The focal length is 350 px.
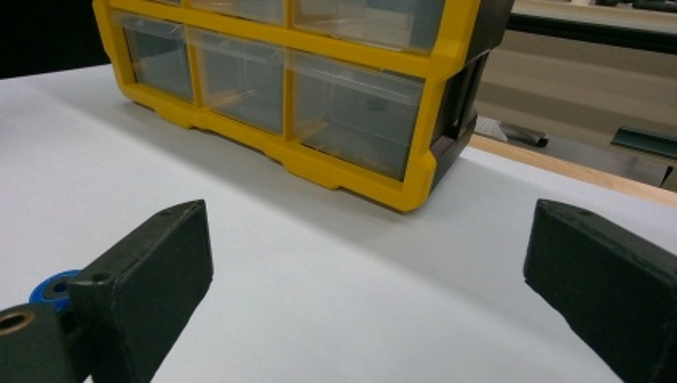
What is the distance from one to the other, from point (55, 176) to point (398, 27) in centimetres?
29.4

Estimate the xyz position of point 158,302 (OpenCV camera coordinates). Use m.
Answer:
(-0.036, 0.022, 0.069)

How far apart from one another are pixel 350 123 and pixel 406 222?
9.0 centimetres

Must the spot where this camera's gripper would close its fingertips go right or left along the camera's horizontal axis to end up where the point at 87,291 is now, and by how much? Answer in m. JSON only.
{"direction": "left", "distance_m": 0.050}

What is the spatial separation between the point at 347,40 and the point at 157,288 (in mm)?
221

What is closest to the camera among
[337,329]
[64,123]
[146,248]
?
[146,248]

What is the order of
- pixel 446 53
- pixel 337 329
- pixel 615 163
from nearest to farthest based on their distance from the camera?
pixel 337 329 → pixel 446 53 → pixel 615 163

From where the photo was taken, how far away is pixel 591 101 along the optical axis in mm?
1126

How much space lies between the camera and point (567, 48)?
109.1 cm

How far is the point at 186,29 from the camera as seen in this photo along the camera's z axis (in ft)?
1.044

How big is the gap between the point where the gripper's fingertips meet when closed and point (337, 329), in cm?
9.9

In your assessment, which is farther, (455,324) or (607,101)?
(607,101)

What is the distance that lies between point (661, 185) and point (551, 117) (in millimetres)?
797

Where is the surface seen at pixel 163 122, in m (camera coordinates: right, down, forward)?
(-0.196, -0.078, 0.389)

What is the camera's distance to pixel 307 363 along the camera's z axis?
0.168 m

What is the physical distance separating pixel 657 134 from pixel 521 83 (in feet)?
1.402

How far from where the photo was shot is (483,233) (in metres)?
0.263

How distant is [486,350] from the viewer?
7.13 inches

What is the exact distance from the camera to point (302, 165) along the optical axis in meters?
0.302

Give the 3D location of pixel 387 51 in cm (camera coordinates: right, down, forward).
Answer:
(3.2, -9.2, 22.7)

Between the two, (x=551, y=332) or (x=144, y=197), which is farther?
(x=144, y=197)

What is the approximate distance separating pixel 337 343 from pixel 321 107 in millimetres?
184

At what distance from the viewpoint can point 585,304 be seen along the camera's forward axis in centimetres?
7.6

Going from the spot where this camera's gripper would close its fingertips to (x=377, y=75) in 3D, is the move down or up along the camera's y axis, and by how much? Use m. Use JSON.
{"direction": "up", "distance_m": 0.085}

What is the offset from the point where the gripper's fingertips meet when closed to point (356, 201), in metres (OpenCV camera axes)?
(0.007, 0.002, 0.174)

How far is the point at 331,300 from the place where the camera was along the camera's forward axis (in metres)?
0.200

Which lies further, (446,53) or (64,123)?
(64,123)
